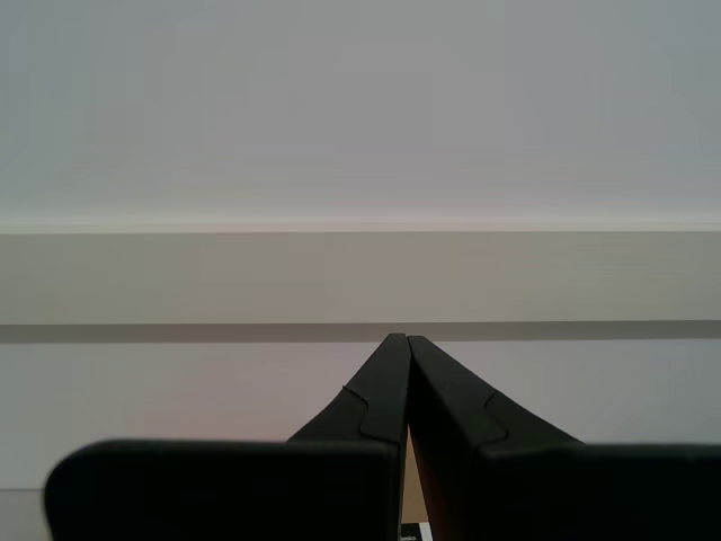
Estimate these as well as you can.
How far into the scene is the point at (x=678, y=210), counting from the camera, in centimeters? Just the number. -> 28.9
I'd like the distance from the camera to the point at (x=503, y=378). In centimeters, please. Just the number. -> 29.5
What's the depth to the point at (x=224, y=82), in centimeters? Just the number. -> 26.4
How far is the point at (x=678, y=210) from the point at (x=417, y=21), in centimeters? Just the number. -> 20.8
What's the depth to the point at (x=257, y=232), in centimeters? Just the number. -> 27.3
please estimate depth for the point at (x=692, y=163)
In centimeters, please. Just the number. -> 28.2
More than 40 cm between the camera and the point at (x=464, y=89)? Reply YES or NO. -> NO
